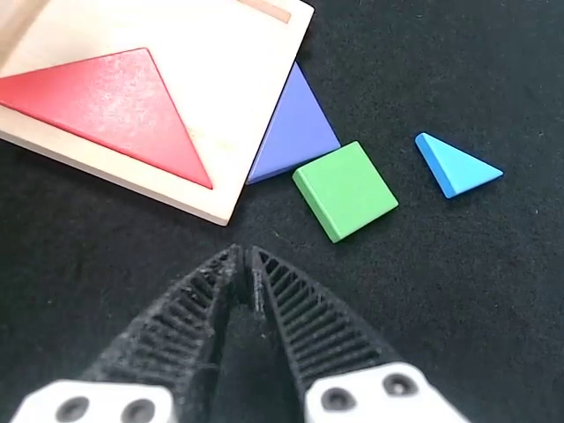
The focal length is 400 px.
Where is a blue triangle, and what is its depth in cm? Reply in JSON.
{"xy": [459, 172], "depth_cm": 19.5}
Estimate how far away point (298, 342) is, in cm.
9.4
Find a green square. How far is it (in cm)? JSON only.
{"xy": [341, 185], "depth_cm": 17.4}
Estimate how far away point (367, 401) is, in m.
0.07
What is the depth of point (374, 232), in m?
0.18
